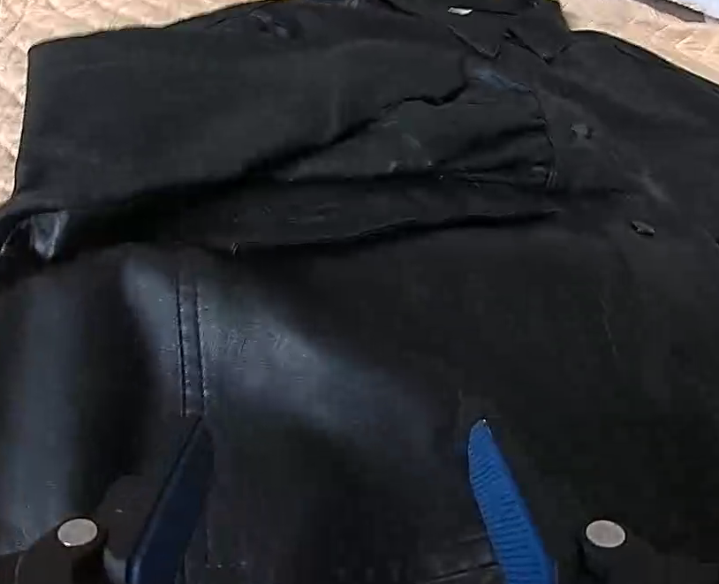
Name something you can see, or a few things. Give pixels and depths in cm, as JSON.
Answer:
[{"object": "collar", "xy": [461, 10], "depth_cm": 40.2}, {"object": "black leather jacket", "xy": [435, 244], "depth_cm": 20.5}]

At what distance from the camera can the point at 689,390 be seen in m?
0.187

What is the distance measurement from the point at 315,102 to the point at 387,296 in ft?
0.418

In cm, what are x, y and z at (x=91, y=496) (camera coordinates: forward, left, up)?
(12.4, 7.0, -5.4)

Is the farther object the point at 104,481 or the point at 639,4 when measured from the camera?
the point at 639,4

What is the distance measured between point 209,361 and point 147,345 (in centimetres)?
2.1

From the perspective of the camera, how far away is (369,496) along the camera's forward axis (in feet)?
0.479

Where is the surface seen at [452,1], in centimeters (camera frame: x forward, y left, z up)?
(41.8, -8.2, 24.9)

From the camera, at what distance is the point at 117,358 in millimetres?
153

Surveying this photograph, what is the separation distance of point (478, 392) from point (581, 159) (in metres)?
0.194

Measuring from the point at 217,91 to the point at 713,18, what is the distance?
0.586 m

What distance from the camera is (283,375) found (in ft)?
0.525

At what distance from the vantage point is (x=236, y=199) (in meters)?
0.213

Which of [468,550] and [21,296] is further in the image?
[21,296]

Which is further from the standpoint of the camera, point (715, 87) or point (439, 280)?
point (715, 87)

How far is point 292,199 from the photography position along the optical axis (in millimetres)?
220

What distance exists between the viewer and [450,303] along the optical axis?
19.0 centimetres

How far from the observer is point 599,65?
1.322 ft
